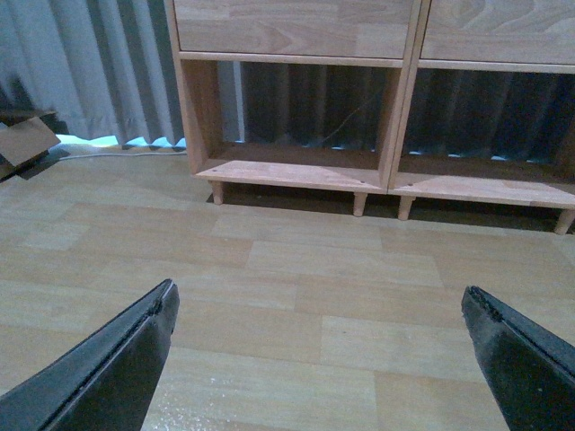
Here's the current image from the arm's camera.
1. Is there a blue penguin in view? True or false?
False
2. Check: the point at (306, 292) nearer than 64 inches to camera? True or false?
True
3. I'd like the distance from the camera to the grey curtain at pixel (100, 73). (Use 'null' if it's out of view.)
54.4 inches
